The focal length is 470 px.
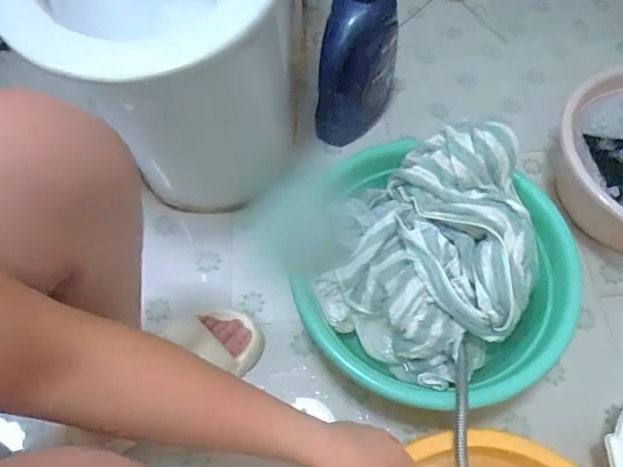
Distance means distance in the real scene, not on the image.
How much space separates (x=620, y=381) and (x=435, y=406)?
355mm

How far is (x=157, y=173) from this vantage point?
0.84 metres

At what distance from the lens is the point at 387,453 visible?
43.6cm

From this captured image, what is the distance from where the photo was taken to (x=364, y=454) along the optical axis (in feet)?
1.38

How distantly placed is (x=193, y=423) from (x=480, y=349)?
447mm

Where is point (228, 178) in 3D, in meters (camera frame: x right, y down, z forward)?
(-0.153, -0.102, 0.883)

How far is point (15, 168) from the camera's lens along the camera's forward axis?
0.34m

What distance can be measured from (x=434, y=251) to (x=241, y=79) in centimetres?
37.9

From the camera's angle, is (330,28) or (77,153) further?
(330,28)

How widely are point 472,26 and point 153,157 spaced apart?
2.375 ft

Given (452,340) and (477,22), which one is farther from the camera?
(477,22)

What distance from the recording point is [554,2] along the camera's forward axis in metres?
1.07

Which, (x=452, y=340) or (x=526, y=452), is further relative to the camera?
(x=452, y=340)

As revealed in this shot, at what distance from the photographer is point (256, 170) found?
2.903 ft

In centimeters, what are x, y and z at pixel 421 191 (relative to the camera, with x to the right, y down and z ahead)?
(15.7, -6.0, 65.3)

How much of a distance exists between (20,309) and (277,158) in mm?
634

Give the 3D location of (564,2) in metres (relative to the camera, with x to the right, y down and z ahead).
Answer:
(0.601, -0.550, 1.063)

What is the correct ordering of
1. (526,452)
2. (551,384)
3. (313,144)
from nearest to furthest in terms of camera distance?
(526,452) < (551,384) < (313,144)

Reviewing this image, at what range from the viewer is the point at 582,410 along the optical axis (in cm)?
66.0

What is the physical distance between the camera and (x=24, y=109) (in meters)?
0.32

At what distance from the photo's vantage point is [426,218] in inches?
25.43

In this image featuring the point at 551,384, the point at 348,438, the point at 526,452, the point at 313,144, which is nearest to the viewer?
the point at 348,438

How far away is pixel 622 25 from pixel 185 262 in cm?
107.9
